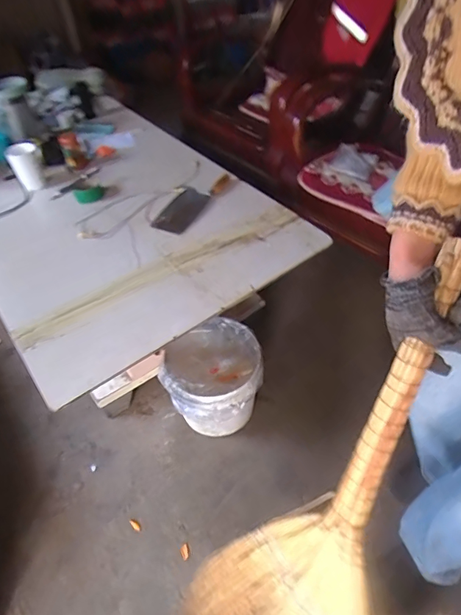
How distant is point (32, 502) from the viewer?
1090mm

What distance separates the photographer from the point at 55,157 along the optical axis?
1269 millimetres

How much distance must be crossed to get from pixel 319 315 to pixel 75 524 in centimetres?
95.5

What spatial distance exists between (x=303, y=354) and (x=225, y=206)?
0.556m

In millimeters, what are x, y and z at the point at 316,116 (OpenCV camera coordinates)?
(370, -826, 1775)

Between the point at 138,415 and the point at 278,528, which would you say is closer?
the point at 278,528

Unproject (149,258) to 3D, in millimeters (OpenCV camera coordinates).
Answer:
(-203, -121, 1026)

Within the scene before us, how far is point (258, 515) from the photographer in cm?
104.2

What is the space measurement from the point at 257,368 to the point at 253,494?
1.104 ft

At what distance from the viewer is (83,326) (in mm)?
857

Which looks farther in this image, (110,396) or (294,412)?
(294,412)

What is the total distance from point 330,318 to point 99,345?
34.06 inches

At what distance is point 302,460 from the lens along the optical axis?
1.179 meters

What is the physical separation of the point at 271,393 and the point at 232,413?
1.042 feet

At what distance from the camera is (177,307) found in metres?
0.925

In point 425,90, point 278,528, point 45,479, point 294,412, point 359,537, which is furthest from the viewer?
point 294,412

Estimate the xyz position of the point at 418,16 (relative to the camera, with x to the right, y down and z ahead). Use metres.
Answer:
(0.114, -0.176, 0.249)

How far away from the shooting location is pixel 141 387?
124.2cm

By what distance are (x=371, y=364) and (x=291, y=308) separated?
1.133ft

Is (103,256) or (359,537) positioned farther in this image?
(103,256)

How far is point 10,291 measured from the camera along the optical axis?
1.032 m

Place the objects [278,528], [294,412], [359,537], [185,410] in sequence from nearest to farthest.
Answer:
1. [359,537]
2. [278,528]
3. [185,410]
4. [294,412]

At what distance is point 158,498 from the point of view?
105.0cm
